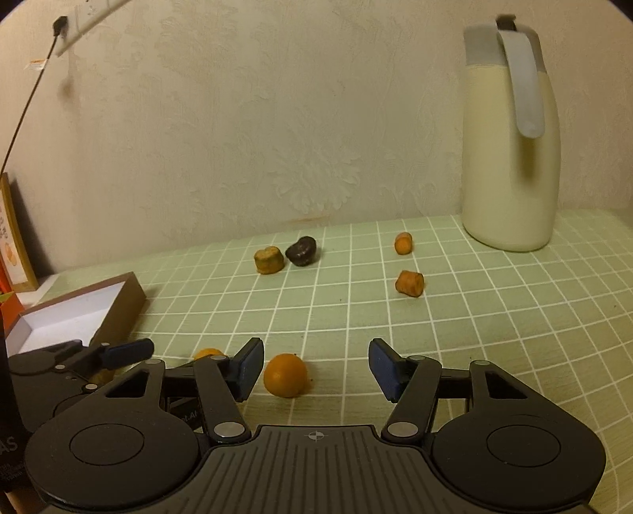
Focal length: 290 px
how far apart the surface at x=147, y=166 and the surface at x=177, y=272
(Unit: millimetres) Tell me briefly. Somewhere around 203mm.
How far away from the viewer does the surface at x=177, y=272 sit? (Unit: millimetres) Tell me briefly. 416mm from the camera.
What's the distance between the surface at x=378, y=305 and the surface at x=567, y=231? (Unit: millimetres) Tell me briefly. It's about 315mm.
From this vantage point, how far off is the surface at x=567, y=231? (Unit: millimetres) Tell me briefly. Estimated at 309mm.
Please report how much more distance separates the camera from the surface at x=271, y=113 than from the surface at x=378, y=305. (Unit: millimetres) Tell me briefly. It's 98mm farther away.
